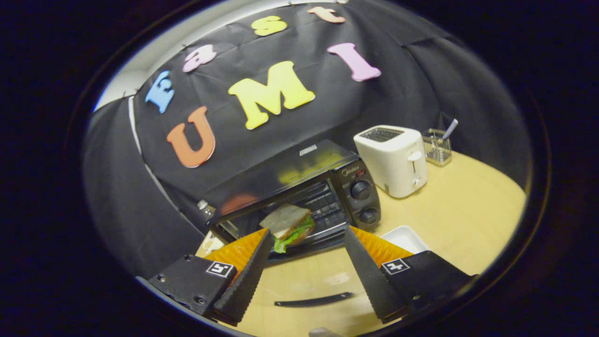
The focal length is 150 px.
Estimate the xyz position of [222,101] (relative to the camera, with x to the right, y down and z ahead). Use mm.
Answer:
(-411, -413, 614)

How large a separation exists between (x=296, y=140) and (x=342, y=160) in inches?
17.85

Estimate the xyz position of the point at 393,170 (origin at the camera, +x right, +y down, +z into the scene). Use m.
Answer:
(0.220, -0.005, 0.315)

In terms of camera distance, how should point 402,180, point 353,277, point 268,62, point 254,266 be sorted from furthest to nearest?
point 268,62, point 402,180, point 353,277, point 254,266

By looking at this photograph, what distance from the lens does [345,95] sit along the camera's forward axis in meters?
0.596

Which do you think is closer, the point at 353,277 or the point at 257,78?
the point at 353,277

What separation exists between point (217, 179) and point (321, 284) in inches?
29.16

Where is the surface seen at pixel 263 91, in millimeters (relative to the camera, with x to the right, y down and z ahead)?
(-188, -445, 613)

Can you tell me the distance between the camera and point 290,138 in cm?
68.1

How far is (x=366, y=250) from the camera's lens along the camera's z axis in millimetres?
89

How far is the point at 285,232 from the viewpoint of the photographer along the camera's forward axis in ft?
1.179

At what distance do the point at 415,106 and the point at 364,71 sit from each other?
0.358 meters

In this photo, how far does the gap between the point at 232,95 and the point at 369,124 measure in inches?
28.01

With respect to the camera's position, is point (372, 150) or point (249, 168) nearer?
point (372, 150)

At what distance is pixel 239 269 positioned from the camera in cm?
6.9

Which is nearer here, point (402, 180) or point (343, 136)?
point (402, 180)

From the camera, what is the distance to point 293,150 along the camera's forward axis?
2.281 feet

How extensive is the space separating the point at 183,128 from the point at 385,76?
1.166m

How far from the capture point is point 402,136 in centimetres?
31.1

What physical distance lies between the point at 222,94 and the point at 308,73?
18.05 inches

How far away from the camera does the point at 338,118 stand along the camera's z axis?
0.637 metres

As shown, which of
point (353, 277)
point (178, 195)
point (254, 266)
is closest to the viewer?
point (254, 266)

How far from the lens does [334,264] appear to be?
11.18 inches
